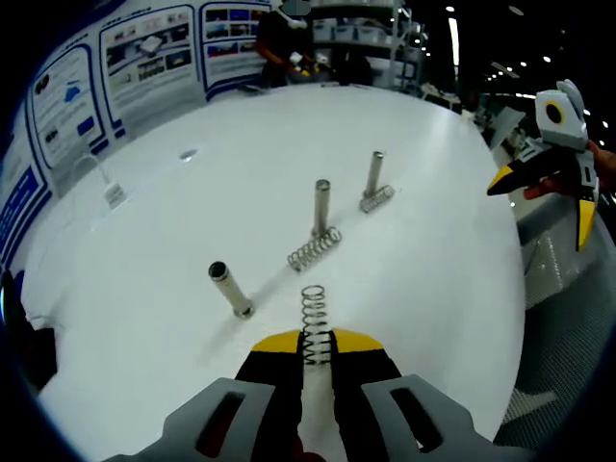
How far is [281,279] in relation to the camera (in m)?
0.164

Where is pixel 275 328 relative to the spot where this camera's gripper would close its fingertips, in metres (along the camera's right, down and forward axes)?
(-0.029, 0.009, 0.021)

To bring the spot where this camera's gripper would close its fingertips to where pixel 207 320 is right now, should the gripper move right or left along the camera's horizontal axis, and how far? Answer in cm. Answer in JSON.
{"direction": "left", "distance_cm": 8.5}

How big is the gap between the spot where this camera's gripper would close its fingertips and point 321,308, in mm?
33

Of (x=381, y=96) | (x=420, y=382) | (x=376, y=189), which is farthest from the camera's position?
(x=381, y=96)

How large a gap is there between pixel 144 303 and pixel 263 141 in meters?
0.332

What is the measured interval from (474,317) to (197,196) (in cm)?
34.6

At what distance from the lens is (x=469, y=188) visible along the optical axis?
0.277 metres

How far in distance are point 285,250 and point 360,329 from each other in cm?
9.5

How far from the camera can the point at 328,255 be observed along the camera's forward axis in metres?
0.182

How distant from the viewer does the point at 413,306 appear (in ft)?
0.480

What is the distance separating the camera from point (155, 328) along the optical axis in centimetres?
12.4

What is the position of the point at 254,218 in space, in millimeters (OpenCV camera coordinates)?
(-61, -19, 213)

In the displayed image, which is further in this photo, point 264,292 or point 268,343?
point 264,292

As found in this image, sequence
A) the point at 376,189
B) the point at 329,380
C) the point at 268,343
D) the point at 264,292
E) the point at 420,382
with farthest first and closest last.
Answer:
the point at 376,189, the point at 264,292, the point at 329,380, the point at 268,343, the point at 420,382

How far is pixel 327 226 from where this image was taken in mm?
205

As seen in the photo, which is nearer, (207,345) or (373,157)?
(207,345)

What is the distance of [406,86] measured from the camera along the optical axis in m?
2.372

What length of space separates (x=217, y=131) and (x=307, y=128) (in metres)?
0.230

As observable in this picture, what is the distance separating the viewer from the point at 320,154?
0.314 meters

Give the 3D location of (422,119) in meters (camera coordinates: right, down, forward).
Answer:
(0.406, -0.426, 0.582)

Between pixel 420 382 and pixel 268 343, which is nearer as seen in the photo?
pixel 420 382

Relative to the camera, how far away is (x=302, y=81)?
1147 mm

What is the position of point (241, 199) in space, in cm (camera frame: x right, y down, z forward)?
(-8.4, -4.4, 23.4)

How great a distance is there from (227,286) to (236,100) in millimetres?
973

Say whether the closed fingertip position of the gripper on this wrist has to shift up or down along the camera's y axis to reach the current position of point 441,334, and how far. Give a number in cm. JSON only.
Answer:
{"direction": "down", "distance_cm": 2.1}

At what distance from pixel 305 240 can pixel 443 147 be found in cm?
44.8
